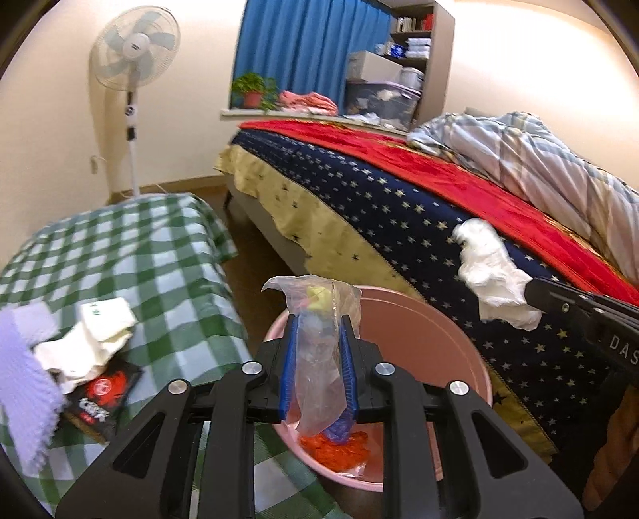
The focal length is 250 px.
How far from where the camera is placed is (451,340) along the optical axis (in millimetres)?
273

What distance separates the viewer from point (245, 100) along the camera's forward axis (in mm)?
1417

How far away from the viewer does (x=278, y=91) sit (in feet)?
5.684

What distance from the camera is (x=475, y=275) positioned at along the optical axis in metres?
0.146

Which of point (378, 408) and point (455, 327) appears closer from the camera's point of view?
point (378, 408)

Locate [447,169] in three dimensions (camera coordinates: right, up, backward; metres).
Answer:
(0.253, 0.181, -0.419)

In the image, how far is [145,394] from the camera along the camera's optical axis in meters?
0.138

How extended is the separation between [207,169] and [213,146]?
0.503 ft

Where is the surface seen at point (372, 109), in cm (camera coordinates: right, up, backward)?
(48.9, 141.5, -195.7)

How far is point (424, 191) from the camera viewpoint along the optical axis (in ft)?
1.011

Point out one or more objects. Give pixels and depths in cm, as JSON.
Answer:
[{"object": "green-and-white checked cloth", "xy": [131, 247], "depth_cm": 28.4}]

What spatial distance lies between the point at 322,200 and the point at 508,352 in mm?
389

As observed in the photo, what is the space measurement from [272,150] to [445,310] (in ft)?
1.846

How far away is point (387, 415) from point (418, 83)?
2.801m

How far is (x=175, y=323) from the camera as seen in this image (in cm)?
20.0

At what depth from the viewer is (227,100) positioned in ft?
3.837

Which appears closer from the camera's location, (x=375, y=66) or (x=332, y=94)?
(x=375, y=66)

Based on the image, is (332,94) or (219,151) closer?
(219,151)
